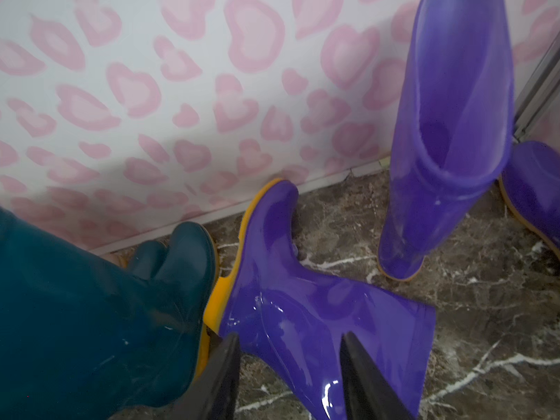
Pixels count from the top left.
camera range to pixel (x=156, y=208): 47.0 cm
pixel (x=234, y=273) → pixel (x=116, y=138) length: 24.6 cm
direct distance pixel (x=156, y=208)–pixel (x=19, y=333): 31.5 cm
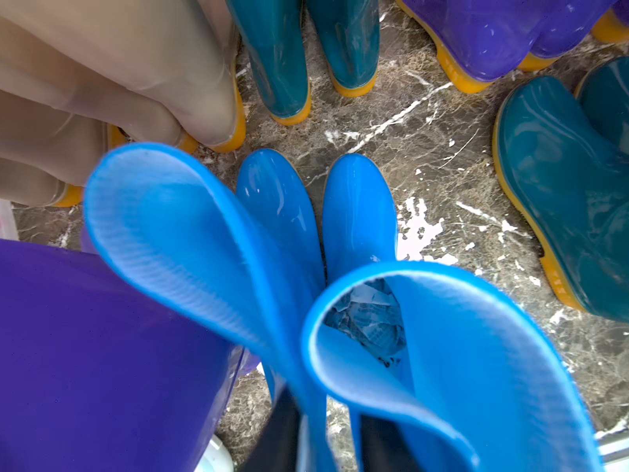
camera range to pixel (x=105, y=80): 23.2 cm
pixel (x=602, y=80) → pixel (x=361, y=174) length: 28.5 cm
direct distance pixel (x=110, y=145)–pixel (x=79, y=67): 16.2 cm
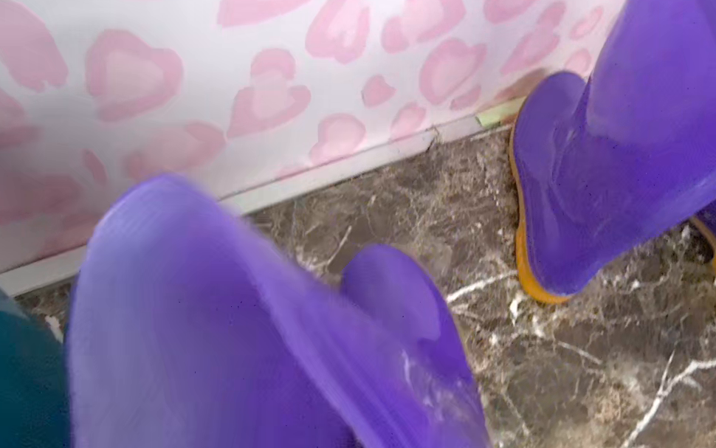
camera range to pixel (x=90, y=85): 34.4 cm
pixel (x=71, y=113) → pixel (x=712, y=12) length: 36.9 cm
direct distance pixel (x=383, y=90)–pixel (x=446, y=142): 9.2 cm
